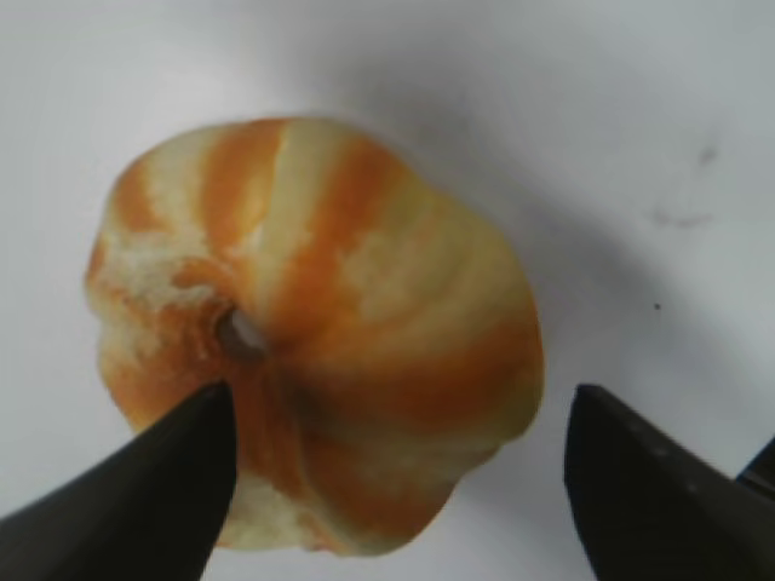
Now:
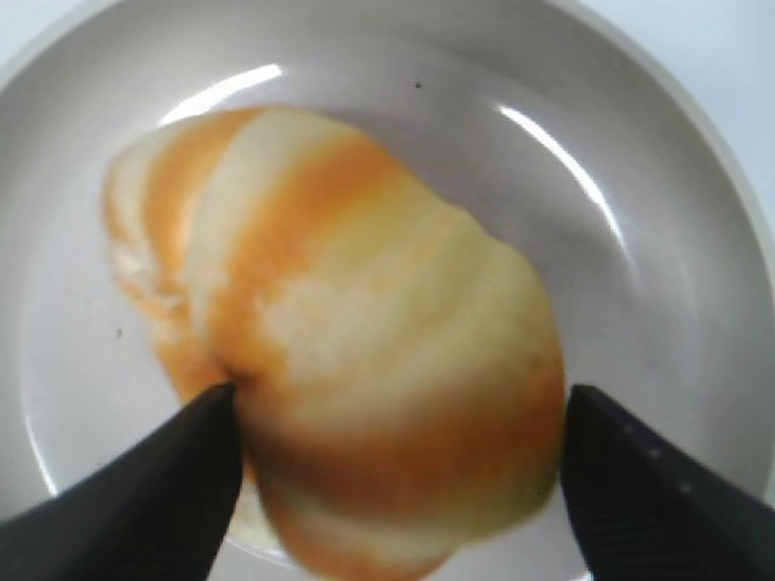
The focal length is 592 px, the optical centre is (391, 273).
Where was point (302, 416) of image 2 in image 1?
moved
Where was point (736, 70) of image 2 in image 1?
out of view
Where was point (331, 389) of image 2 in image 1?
moved
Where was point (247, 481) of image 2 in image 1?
moved
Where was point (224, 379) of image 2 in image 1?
moved
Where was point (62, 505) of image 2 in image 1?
on the gripper
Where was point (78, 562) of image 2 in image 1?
on the gripper
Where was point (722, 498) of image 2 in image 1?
on the gripper
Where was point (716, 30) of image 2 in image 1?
out of view
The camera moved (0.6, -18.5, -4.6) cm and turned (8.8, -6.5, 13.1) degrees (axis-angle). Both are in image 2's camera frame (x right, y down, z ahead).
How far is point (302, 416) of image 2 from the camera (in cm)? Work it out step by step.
In image 1: it moved, so can't triangulate
Depth ≈ 10.1 cm
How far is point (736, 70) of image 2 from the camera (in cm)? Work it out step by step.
In image 1: out of view, so can't triangulate
Depth ≈ 15.1 cm
